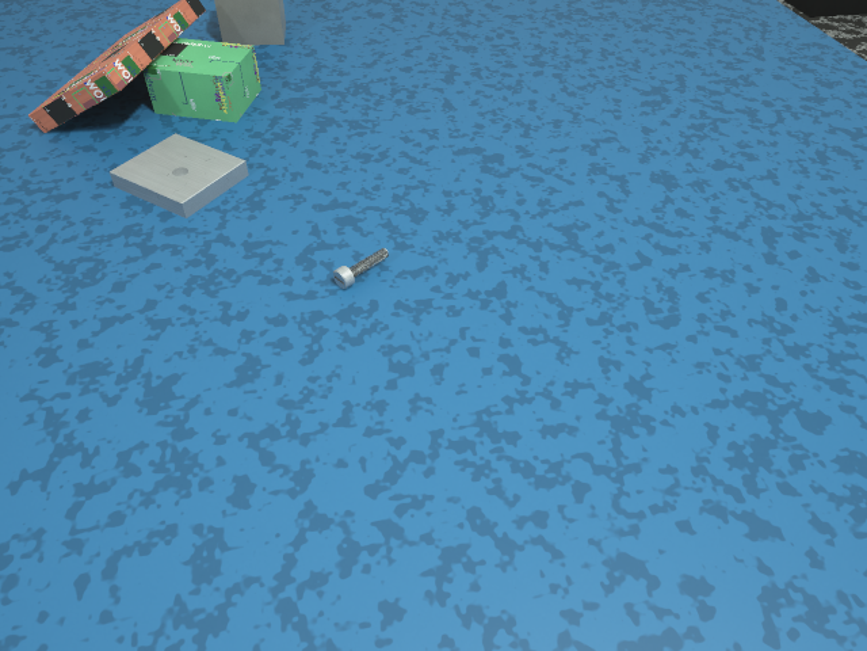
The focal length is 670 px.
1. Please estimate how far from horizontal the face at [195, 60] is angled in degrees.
0°
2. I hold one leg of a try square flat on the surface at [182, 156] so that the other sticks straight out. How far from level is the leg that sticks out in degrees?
90°
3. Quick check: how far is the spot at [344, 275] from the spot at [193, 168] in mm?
141 mm
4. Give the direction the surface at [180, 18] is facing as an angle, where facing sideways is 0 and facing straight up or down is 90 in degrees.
30°
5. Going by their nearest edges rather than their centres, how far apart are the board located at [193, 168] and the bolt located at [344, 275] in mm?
108 mm
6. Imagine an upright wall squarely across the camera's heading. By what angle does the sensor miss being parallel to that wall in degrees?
46°
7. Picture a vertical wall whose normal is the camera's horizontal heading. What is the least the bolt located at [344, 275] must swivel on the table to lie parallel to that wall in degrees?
46°
